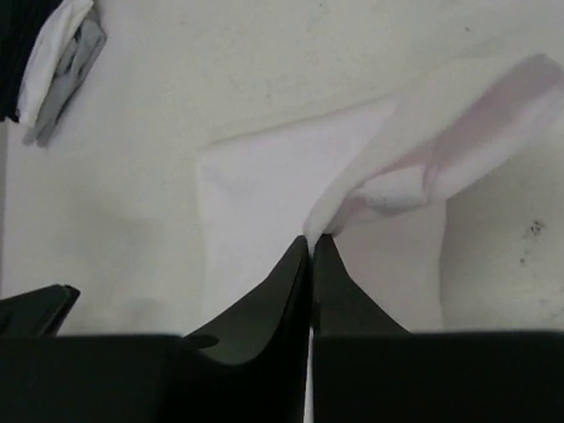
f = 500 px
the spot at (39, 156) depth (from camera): 26 inches
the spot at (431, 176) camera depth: 7 inches
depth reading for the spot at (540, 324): 9 inches
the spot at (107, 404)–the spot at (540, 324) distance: 10 inches
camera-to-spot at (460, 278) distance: 11 inches
